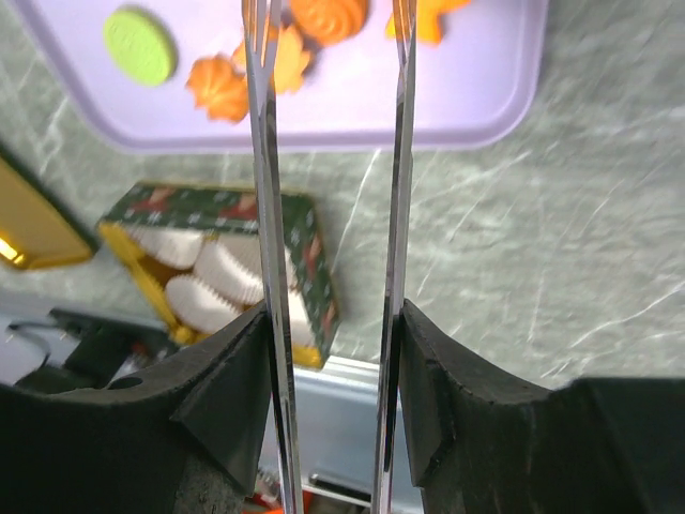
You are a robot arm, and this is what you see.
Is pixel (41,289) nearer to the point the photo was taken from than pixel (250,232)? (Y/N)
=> N
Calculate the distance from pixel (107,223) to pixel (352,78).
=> Around 0.217 m
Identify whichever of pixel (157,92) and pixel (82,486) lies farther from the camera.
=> Pixel (157,92)
